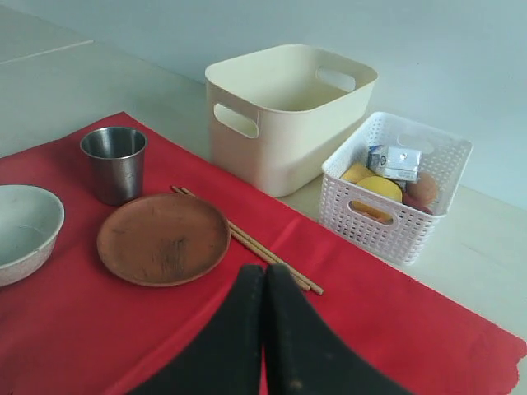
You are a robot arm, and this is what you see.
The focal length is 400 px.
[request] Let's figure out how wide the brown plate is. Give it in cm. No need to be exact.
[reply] 15
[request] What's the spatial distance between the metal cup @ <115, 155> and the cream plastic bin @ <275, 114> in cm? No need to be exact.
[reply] 23
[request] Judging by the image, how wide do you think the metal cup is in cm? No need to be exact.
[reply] 6
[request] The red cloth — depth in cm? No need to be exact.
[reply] 38
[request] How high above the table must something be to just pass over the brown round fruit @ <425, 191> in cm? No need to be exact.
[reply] 4
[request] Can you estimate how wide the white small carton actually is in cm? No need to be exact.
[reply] 4
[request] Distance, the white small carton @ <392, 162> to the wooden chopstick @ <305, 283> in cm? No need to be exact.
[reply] 21
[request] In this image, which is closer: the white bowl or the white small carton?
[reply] white bowl
